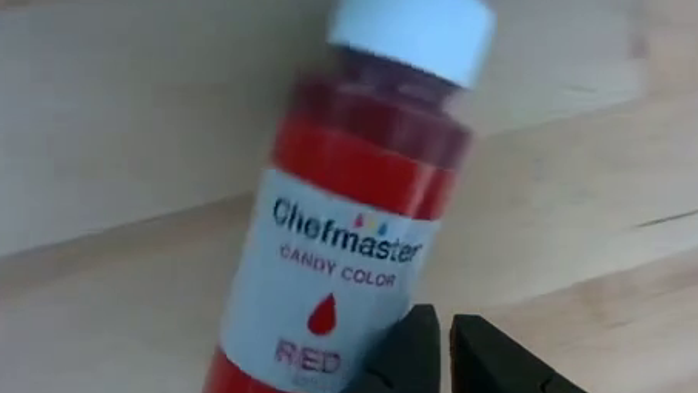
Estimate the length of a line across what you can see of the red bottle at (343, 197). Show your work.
Physical size ≈ 3.3 cm
Endpoints: (269, 170), (436, 231)
Apparent size = sqrt((436 - 269)^2 + (231 - 170)^2) = 178 px
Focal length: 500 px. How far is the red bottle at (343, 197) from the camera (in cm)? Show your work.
Depth = focal length * physical size / apparent size = 500 * 3.3 / 178 = 9.3 cm
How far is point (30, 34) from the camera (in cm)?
9.4
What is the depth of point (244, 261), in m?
0.096
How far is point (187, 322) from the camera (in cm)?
12.1
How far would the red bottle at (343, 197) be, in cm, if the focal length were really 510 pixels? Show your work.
Depth = focal length * physical size / apparent size = 510 * 3.3 / 178 = 9.5 cm
